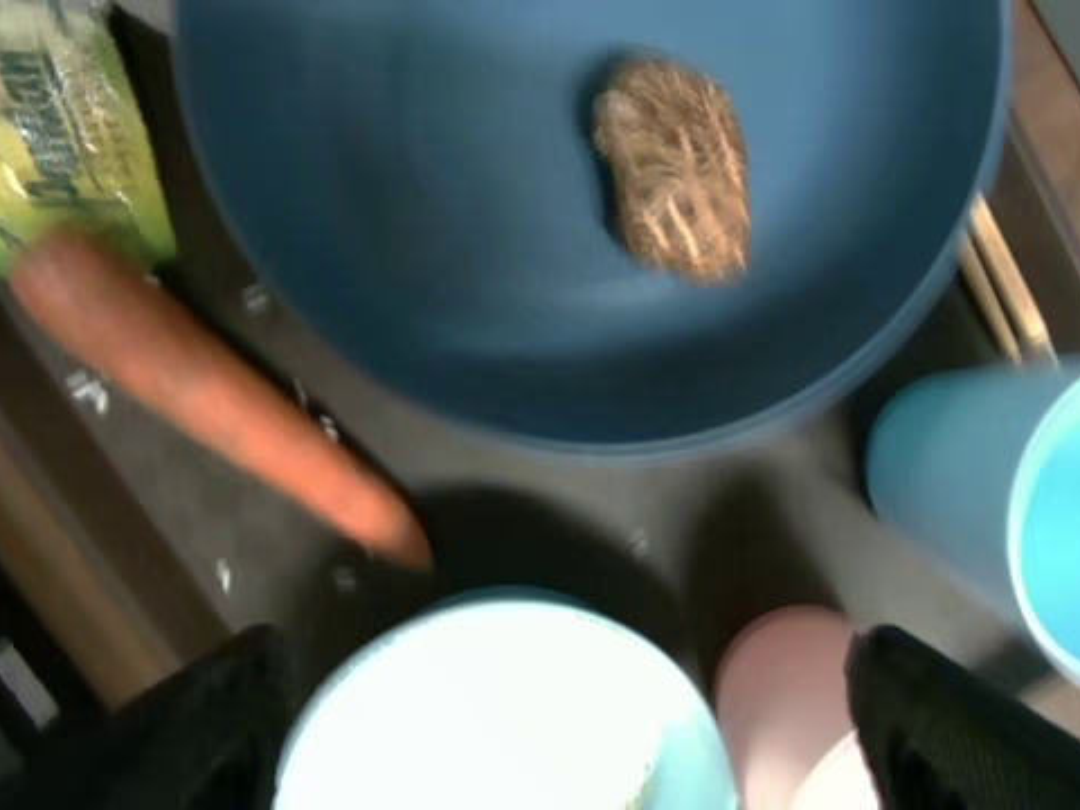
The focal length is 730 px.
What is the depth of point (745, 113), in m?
0.22
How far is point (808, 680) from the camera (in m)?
0.19
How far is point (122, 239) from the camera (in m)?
0.20
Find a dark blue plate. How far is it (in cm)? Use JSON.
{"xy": [388, 113], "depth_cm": 21.1}
